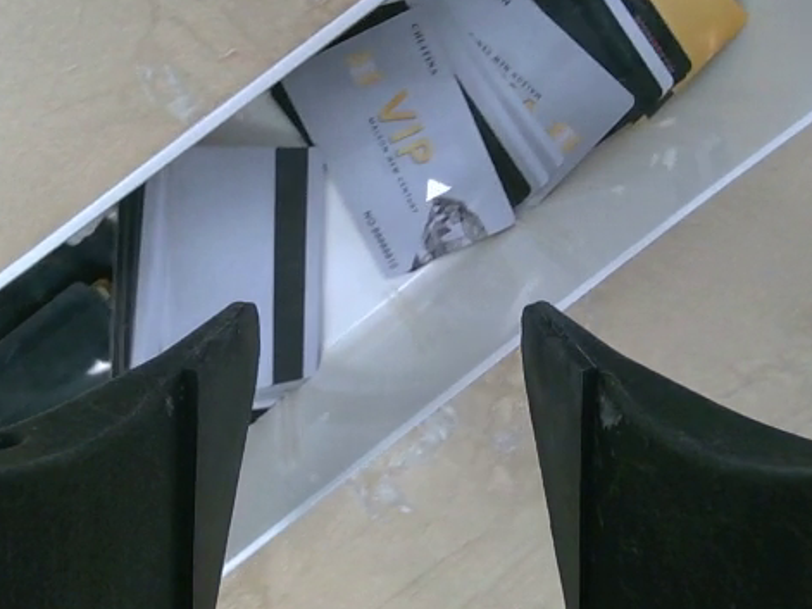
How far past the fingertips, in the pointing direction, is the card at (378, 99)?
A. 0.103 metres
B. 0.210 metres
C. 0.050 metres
A.
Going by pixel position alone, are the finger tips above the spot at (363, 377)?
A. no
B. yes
B.
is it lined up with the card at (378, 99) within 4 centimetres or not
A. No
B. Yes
B.
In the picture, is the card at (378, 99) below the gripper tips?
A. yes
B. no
B.
